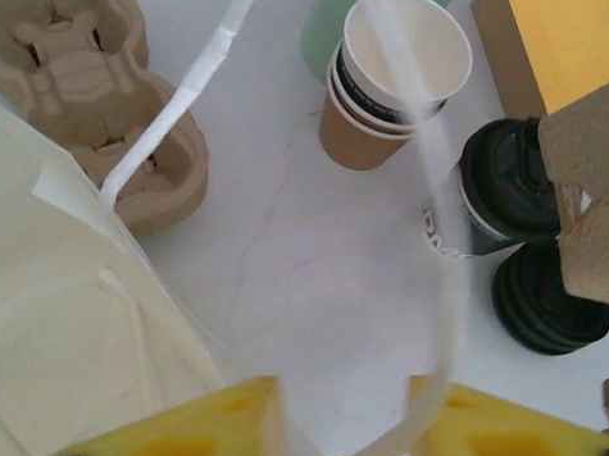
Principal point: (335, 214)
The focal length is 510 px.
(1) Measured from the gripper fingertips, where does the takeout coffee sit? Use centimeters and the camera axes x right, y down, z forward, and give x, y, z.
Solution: (10.6, -5.7, 22.8)
